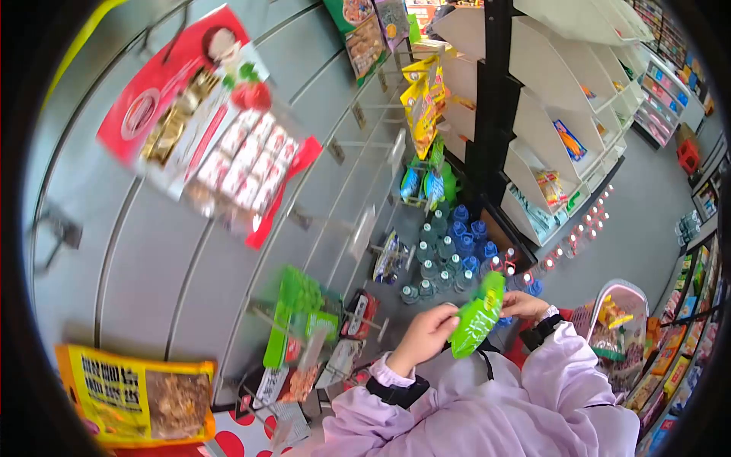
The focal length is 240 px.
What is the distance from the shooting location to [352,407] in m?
0.250

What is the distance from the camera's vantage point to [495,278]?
1.134ft

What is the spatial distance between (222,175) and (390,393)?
0.347 meters

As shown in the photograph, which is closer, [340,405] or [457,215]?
[340,405]

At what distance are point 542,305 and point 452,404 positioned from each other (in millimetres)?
269

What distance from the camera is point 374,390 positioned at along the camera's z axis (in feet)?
0.892

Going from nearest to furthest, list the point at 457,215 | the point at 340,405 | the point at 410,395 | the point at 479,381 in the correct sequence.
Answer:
1. the point at 340,405
2. the point at 410,395
3. the point at 479,381
4. the point at 457,215

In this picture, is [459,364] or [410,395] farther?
[459,364]

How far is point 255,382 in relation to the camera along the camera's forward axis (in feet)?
0.913

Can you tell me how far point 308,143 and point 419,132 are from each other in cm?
32.5

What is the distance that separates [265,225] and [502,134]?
739mm

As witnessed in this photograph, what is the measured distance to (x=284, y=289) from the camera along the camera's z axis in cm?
32.3

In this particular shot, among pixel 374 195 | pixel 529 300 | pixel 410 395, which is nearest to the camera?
pixel 410 395

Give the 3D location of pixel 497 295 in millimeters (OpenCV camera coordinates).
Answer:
(206, 124, 359)

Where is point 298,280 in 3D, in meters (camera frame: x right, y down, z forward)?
(-0.130, 0.090, 0.352)

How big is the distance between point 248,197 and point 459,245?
1.131m

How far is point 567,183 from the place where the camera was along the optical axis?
74.0cm

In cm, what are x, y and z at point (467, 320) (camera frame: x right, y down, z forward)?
(13.5, 14.7, 31.9)

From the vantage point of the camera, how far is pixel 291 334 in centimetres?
32.5

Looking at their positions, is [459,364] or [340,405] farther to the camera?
[459,364]

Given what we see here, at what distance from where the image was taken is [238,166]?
0.195 m

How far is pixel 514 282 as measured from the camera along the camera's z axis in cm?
104.1

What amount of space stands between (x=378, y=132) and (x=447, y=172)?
72.8cm
